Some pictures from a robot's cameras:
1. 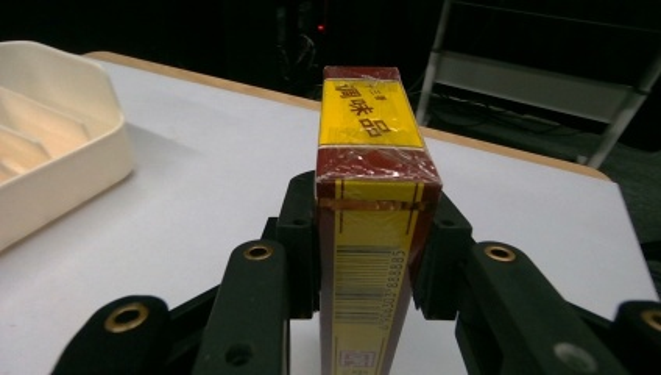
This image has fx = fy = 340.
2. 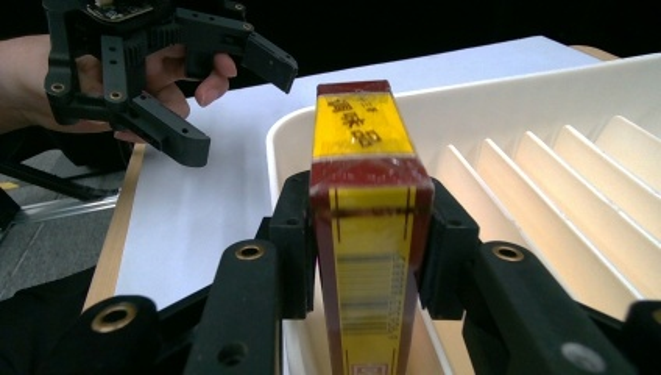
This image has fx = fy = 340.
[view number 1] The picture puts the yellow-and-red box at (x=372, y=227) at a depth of 7.5 centimetres.
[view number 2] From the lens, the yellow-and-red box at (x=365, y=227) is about 7.3 centimetres away.
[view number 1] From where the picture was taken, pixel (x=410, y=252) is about 7.9 centimetres away.
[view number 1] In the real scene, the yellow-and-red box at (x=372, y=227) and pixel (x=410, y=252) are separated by 1.2 centimetres, point to point.
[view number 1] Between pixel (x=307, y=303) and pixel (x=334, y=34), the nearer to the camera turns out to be pixel (x=307, y=303).
